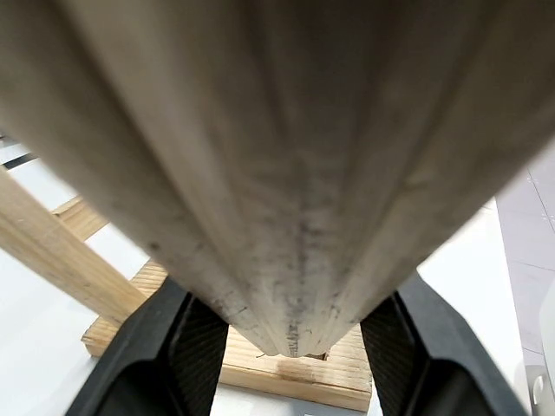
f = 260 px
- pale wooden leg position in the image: <286, 172>
